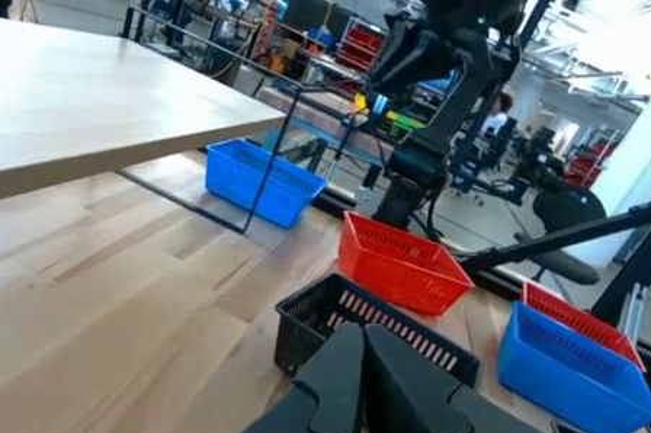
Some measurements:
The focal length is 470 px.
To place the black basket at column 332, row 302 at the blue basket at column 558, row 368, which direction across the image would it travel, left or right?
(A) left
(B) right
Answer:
(B) right
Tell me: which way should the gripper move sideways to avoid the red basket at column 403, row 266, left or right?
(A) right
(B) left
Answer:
(B) left
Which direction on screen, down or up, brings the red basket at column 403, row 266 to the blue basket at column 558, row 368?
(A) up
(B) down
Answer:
(B) down
